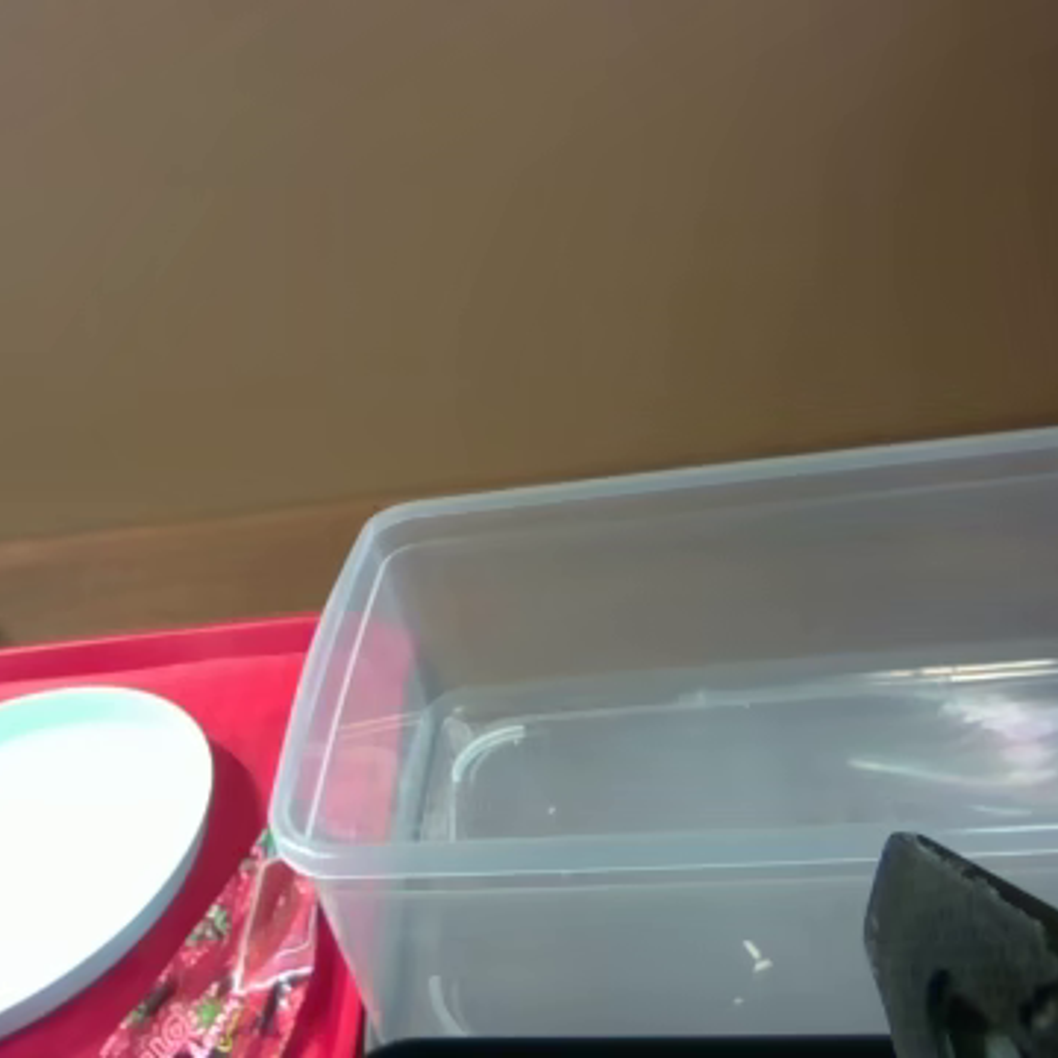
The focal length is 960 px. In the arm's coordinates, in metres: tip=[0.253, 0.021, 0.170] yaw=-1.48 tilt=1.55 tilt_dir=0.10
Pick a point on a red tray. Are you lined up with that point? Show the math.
Red tray: at (221, 665)
Going straight down, the gripper lands: below the image
Gap right in the image: about -0.130 m
Gap up in the image: about 0.326 m
Image right, in the arm's axes = (cos(yaw), sin(yaw)) = (cos(-1.48), sin(-1.48)) = (0.091, -0.996)
Image up, in the arm's axes = (-sin(yaw), cos(yaw)) = (0.996, 0.091)
Move = gap right * image right + gap up * image up = -0.130 * (0.091, -0.996) + 0.326 * (0.996, 0.091) = (0.313, 0.159) m
New position = tip + move = (0.253, 0.021) + (0.313, 0.159) = (0.566, 0.180) m
Distance to move = sqrt(0.313^2 + 0.159^2) = 0.351 m
Lined up (within 0.02 m)? 0.351 >= 0.02, so no
